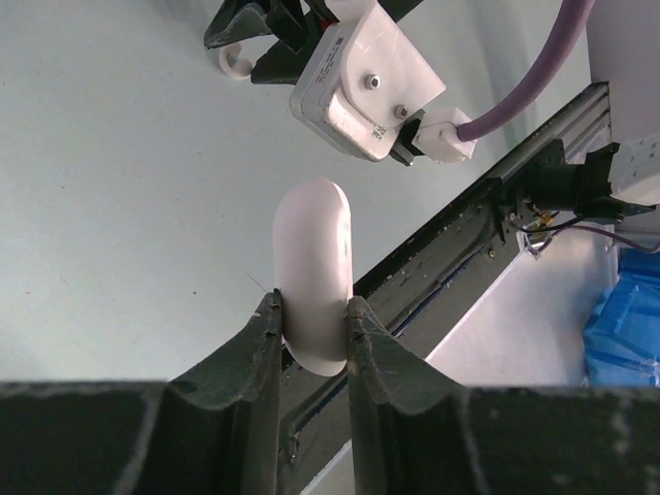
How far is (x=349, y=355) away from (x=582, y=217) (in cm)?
54.1

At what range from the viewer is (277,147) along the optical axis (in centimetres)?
35.4

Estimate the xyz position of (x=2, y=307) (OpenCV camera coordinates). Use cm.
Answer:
(-18.6, 3.4, 24.6)

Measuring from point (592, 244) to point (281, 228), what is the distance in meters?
0.836

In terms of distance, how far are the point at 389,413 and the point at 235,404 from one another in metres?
0.024

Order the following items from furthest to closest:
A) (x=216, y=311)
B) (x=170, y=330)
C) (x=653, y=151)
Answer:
(x=653, y=151) → (x=216, y=311) → (x=170, y=330)

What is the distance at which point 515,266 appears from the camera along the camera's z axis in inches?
24.70

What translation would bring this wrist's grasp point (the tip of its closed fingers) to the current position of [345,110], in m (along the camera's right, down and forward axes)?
(0.010, -0.071, 0.019)

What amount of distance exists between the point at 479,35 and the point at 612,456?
57.3 centimetres

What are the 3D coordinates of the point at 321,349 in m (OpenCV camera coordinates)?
(-0.003, 0.032, 0.139)

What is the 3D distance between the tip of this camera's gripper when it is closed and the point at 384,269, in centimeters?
31.0

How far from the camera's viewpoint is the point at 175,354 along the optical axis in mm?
317

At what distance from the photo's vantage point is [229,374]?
0.083 metres

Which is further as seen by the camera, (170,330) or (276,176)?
(276,176)

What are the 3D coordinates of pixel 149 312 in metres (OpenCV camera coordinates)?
(-0.124, 0.045, 0.301)

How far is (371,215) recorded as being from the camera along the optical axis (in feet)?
1.422

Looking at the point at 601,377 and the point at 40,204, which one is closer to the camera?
the point at 40,204

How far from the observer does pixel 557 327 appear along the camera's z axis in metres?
0.752

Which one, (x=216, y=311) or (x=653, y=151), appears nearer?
(x=216, y=311)

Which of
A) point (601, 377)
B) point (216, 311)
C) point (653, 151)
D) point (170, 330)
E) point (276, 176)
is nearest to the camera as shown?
point (170, 330)

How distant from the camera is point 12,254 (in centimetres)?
24.7

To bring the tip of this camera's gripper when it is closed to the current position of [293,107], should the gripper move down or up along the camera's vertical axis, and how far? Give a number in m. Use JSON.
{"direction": "up", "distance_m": 0.077}

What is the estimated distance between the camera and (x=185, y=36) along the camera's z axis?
29.6cm

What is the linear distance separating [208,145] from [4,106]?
121 millimetres

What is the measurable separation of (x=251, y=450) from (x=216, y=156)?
0.899 ft

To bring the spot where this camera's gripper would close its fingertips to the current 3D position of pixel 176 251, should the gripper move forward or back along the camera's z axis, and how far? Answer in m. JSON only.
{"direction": "forward", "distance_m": 0.161}

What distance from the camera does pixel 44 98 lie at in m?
0.249
